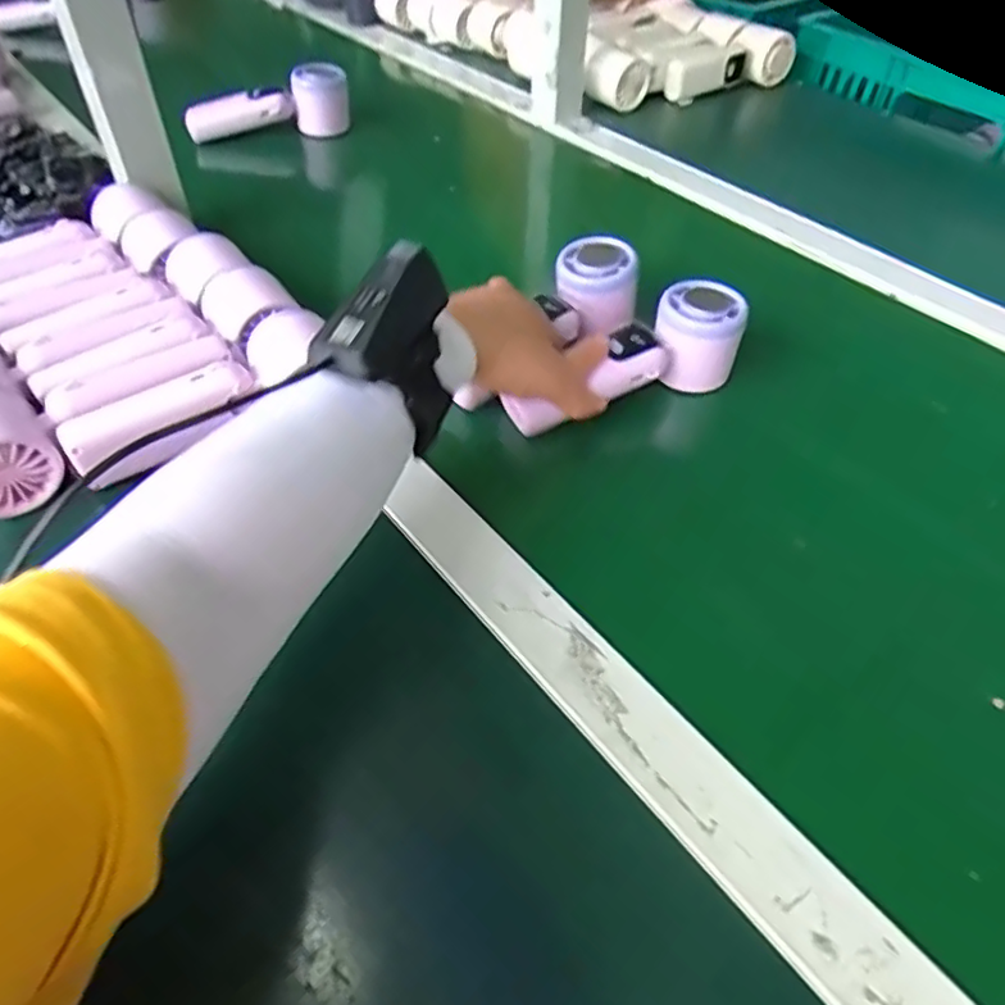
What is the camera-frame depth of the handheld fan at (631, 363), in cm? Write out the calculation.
Edges: (523, 436), (741, 294)
Physical size across the view ≈ 17.0 cm
Size in pixels = sqrt((741 - 523)^2 + (436 - 294)^2) = 260 px
Focal length ≈ 750 px
Distance from the camera = focal length * physical size / size in pixels = 750 * 17.0 / 260 = 49.0 cm
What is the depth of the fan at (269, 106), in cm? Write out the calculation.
Edges: (186, 108), (349, 100)
Physical size across the view ≈ 16.6 cm
Size in pixels = sqrt((349 - 186)^2 + (108 - 100)^2) = 163 px
Distance from the camera = focal length * physical size / size in pixels = 750 * 16.6 / 163 = 76.4 cm
